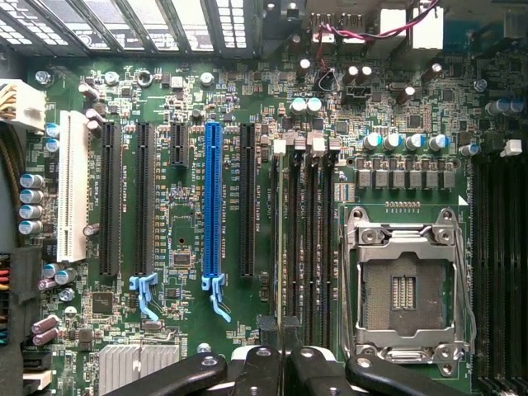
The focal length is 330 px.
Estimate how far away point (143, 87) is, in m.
0.199
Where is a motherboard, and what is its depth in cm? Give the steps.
Position in the image: (228, 205)
Edge pixels: (21, 223), (471, 221)
Size in the image = sqrt((471 - 21)^2 + (223 - 221)^2) = 450 px
Physical size: about 27.2 cm
Distance from the camera = focal length * physical size / size in the image = 330 * 27.2 / 450 = 19.9 cm
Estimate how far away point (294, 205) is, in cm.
19.8
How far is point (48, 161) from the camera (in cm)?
19.6
